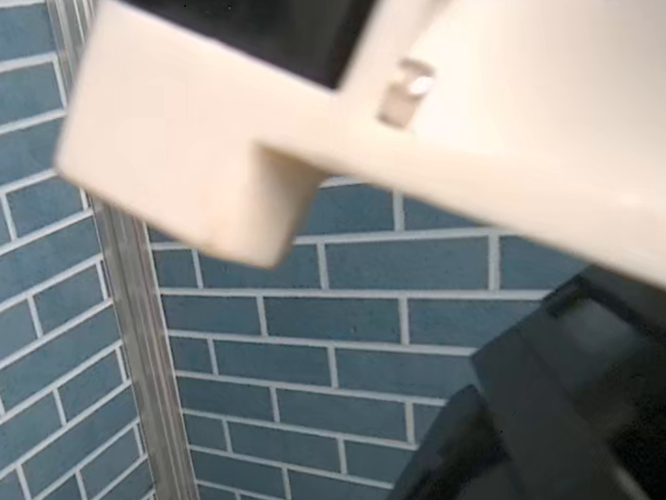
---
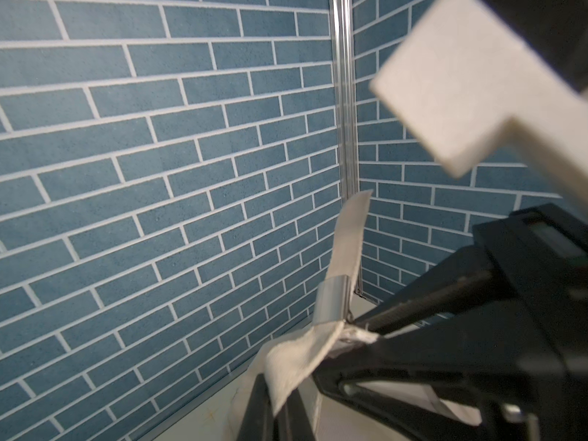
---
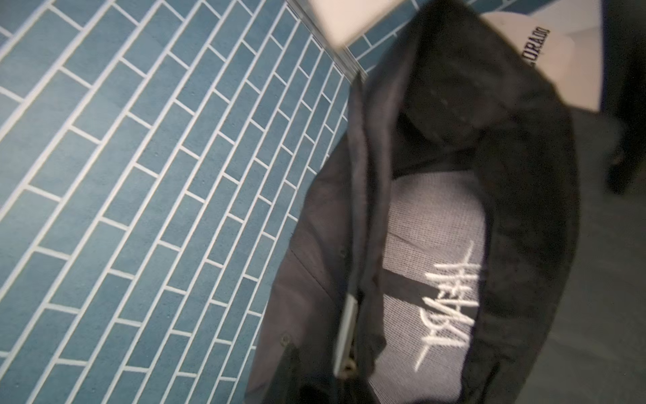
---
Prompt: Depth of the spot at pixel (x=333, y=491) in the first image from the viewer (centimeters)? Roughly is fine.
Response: 64

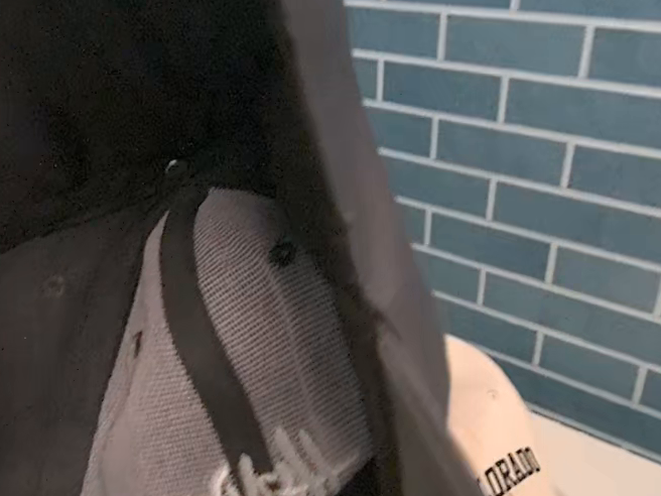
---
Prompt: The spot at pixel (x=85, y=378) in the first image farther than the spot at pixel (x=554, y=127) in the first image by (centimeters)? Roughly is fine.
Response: 53

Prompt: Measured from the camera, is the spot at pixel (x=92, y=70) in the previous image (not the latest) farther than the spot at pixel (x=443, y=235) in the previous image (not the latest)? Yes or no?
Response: Yes.

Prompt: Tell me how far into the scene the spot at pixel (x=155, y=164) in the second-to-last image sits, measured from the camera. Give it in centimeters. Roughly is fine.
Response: 38

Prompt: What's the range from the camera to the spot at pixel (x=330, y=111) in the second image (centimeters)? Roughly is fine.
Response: 61

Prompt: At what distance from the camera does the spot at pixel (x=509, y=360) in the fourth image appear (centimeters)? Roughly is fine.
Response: 66

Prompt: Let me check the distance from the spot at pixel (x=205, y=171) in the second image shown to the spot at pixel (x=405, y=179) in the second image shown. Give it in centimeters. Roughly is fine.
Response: 42

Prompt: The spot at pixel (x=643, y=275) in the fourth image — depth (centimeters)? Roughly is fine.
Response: 55

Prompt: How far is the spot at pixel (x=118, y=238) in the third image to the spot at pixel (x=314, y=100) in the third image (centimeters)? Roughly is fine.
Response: 49

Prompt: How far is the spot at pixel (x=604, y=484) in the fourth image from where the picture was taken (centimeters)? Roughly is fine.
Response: 50

